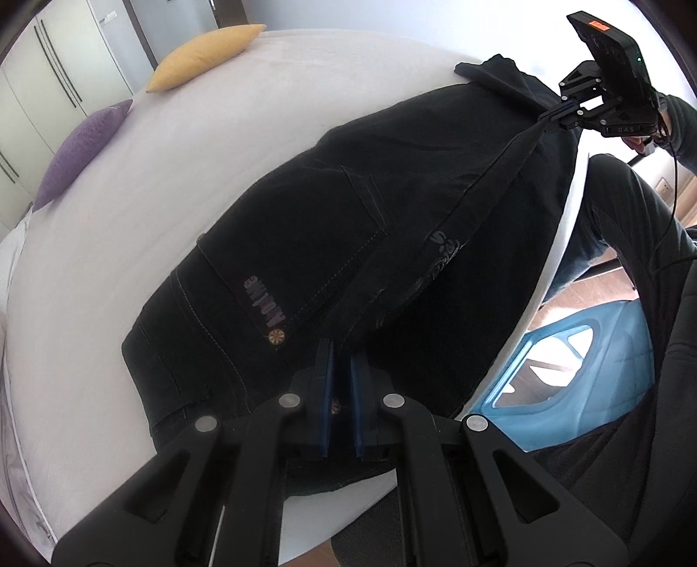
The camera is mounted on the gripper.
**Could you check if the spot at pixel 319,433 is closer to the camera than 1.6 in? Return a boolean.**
False

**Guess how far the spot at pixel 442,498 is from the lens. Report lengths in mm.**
42 mm.

